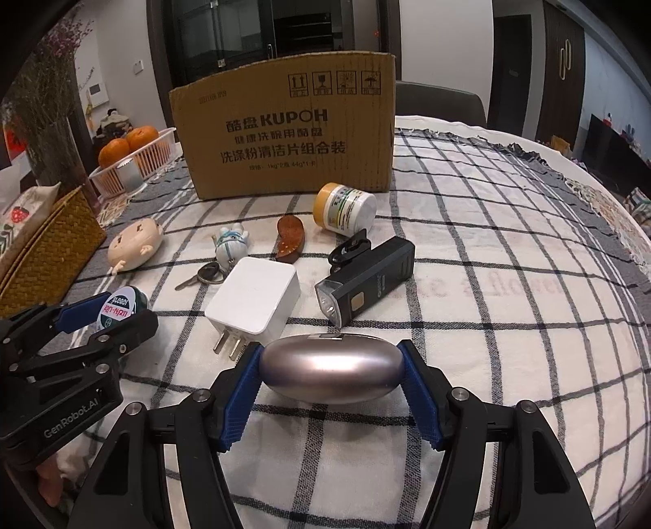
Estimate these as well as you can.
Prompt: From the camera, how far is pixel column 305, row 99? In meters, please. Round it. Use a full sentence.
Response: The camera sees pixel column 305, row 99 at a depth of 0.18 meters.

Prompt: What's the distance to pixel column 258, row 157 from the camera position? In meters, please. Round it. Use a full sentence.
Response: Pixel column 258, row 157 has a depth from the camera of 0.23 meters.

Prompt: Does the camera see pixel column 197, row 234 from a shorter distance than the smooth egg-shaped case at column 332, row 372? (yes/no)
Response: no

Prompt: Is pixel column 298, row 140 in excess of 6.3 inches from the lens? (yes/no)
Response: yes

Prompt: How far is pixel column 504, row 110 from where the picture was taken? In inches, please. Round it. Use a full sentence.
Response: The camera is separated from pixel column 504, row 110 by 79 inches.

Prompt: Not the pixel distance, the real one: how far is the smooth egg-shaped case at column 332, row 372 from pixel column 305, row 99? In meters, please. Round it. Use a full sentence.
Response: The 3D distance between the smooth egg-shaped case at column 332, row 372 and pixel column 305, row 99 comes to 0.22 meters.

